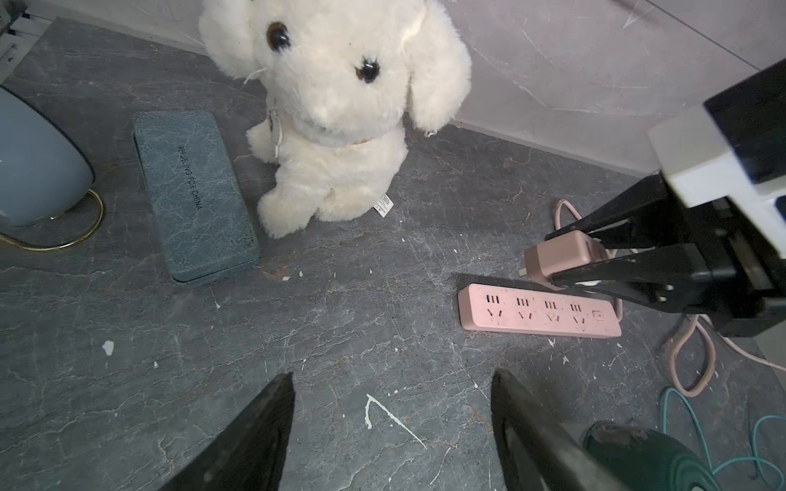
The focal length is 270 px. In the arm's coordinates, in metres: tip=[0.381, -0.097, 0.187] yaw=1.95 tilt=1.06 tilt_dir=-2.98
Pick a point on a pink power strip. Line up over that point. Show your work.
Pink power strip: pixel (498, 309)
Spot straight below the gripper: (321, 404)
Error right in the image ≈ 0.179 m
Error up in the image ≈ 0.086 m
Image right, in the arm's axes = (cos(yaw), sin(yaw)) = (cos(1.95), sin(1.95)) = (-0.370, 0.929)
Image up, in the arm's axes = (-sin(yaw), cos(yaw)) = (-0.929, -0.370)
Move = error right × image right + error up × image up = 0.179 × (-0.370, 0.929) + 0.086 × (-0.929, -0.370) = (-0.146, 0.134) m
Target = tip + move = (0.381, -0.097) + (-0.146, 0.134) = (0.235, 0.037) m
Distance to move = √((-0.146)² + 0.134²) = 0.198 m
Lined up before moving (within 0.02 m)? 0.198 ≥ 0.02, so no
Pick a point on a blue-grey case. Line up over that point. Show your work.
Blue-grey case: pixel (208, 239)
Spot straight below the gripper: (321, 404)
Error right in the image ≈ -0.110 m
Error up in the image ≈ 0.110 m
Image right, in the arm's axes = (cos(yaw), sin(yaw)) = (cos(1.95), sin(1.95)) = (-0.370, 0.929)
Image up, in the arm's axes = (-sin(yaw), cos(yaw)) = (-0.929, -0.370)
Move = error right × image right + error up × image up = -0.110 × (-0.370, 0.929) + 0.110 × (-0.929, -0.370) = (-0.061, -0.143) m
Target = tip + move = (0.381, -0.097) + (-0.061, -0.143) = (0.320, -0.240) m
Distance to move = √((-0.061)² + (-0.143)²) = 0.155 m
Lined up before moving (within 0.02 m)? 0.155 ≥ 0.02, so no
